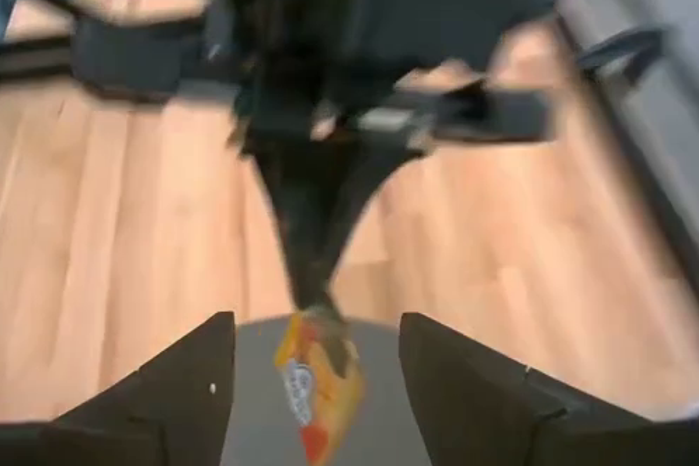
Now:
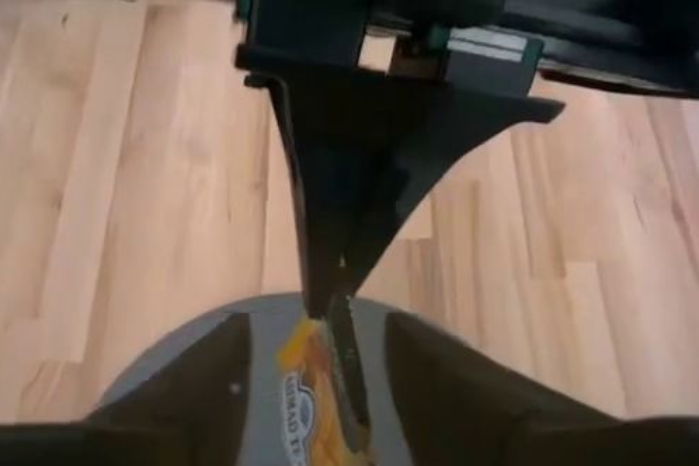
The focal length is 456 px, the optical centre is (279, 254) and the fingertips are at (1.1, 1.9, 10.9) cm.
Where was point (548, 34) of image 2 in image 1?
[422, 110]
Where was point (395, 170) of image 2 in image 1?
[341, 201]
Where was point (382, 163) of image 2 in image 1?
[333, 199]
